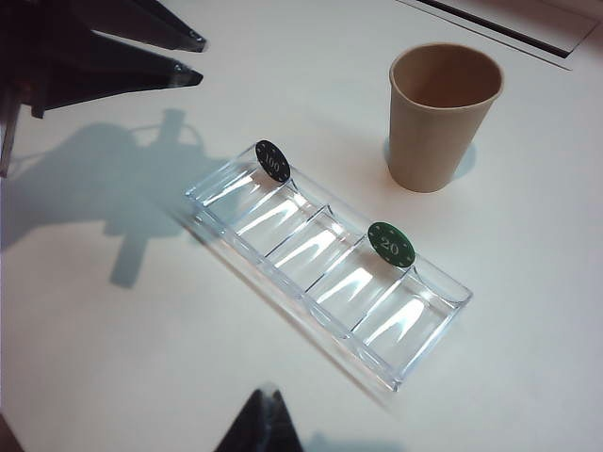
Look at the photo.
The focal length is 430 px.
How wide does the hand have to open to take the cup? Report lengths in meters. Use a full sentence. Side to side, the width of the cup is about 0.061 m.
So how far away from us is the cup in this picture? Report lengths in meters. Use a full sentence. The picture puts the cup at a depth of 0.321 m.
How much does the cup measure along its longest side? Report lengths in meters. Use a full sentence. Along its longest axis, the cup measures 0.105 m.
